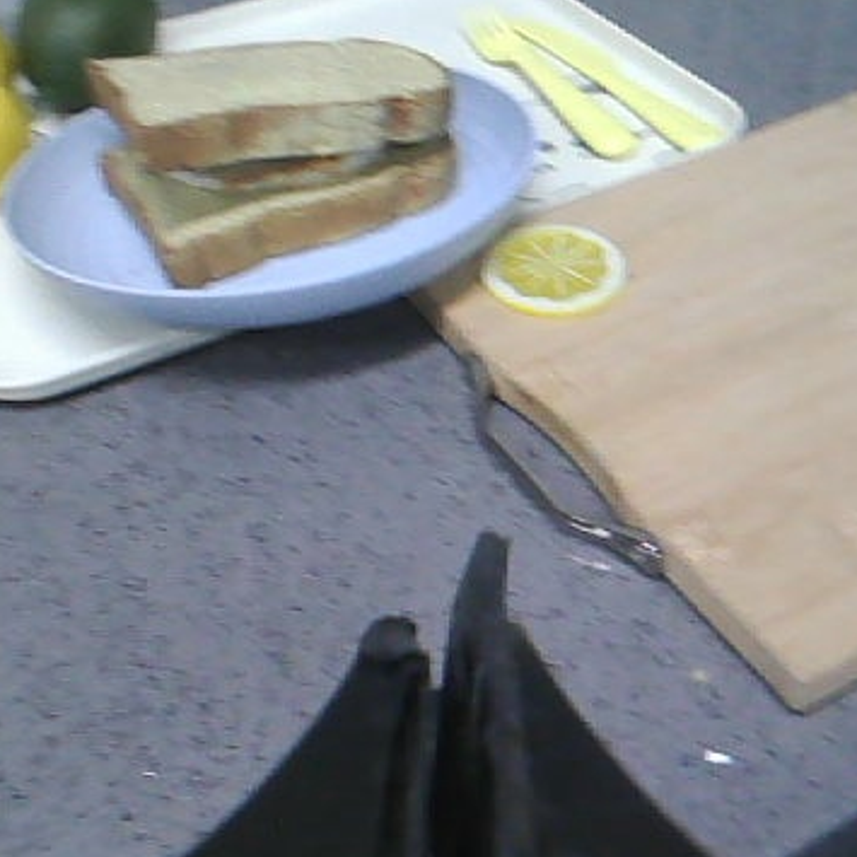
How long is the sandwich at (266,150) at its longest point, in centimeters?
15.1

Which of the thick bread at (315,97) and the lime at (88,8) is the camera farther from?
lime

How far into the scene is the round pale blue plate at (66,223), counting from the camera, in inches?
19.9

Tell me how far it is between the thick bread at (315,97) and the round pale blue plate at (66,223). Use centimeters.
12.6

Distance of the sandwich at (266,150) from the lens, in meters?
0.455

